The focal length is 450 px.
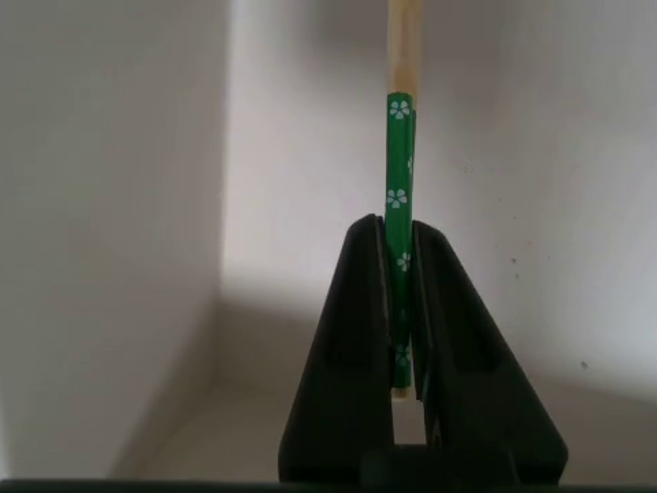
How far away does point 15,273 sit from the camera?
13.7cm

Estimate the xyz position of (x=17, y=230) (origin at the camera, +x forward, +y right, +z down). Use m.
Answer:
(0.133, -0.088, -0.005)

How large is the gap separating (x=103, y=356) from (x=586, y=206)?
0.714 ft

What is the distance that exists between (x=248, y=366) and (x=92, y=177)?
16.1cm

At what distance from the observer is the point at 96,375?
0.177 m

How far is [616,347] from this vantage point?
8.61 inches

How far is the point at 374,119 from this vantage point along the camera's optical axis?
210 millimetres

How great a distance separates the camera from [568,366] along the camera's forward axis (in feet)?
0.752

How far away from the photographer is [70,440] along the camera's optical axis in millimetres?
170

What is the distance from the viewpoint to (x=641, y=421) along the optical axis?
228mm

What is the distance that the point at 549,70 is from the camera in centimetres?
18.9

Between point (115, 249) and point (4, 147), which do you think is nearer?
point (4, 147)

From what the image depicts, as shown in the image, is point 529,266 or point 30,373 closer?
point 30,373

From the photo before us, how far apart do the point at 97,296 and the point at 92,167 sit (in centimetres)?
4.7

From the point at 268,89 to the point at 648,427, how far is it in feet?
0.870

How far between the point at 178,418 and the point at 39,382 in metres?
0.100

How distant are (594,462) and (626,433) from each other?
0.085 feet

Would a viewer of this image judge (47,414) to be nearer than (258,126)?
Yes

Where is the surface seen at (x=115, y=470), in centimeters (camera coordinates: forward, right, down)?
(19.7, -9.0, 9.5)

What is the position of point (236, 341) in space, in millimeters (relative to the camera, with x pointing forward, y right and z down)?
(273, -54, 57)

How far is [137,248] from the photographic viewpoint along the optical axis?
183mm
